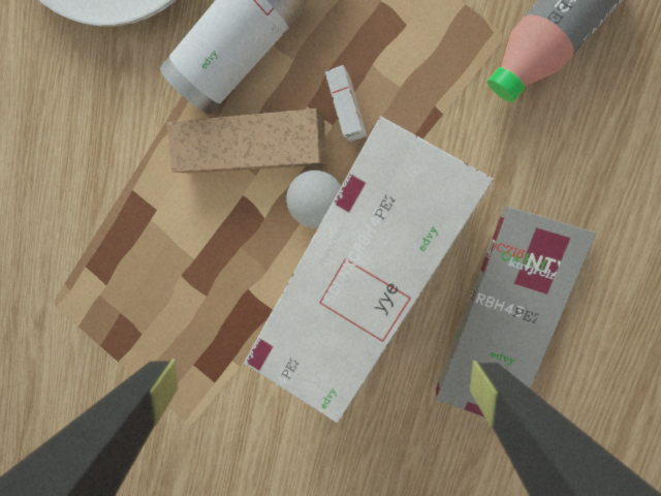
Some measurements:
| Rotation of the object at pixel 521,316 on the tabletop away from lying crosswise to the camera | 73° |
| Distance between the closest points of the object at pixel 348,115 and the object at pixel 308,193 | 0.038 m |
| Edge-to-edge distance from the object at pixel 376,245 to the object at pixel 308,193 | 0.005 m |
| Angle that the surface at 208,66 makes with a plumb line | 61° |
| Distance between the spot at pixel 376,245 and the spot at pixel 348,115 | 0.146 m |
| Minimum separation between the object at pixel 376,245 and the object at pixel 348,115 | 0.023 m |
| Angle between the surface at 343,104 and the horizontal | 0° |
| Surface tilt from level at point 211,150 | 0° |
